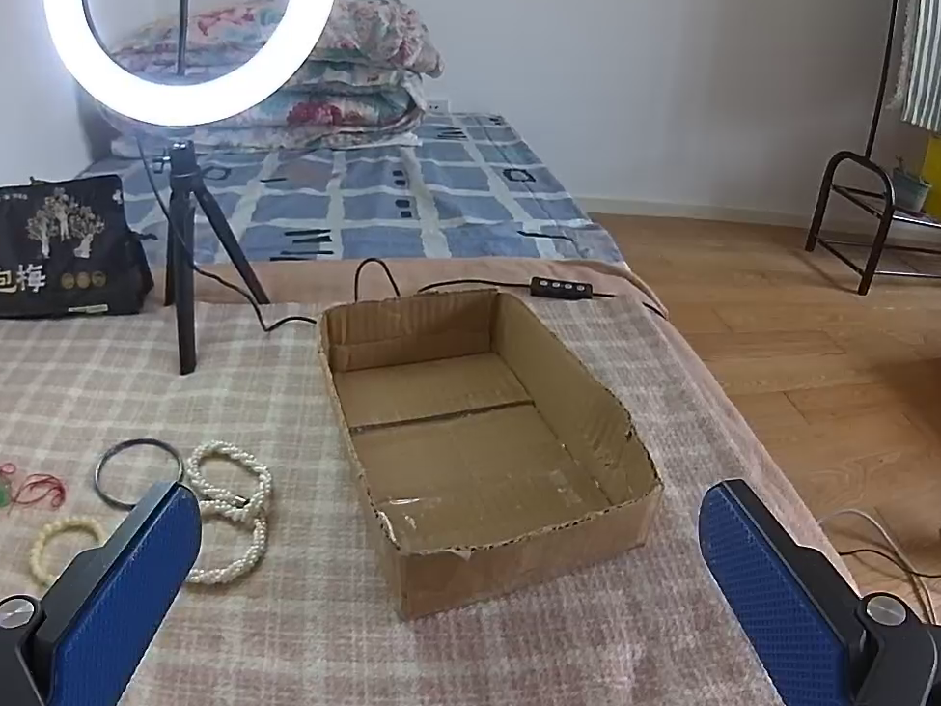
Suppose another picture is butted against this photo's right edge. Is the black snack bag at (x=57, y=248) nearer that shared border than the opposite edge?
No
Suppose the image were accidentally flipped top-to-bottom. On which side of centre would the black snack bag at (x=57, y=248) then be, right or left?
Left
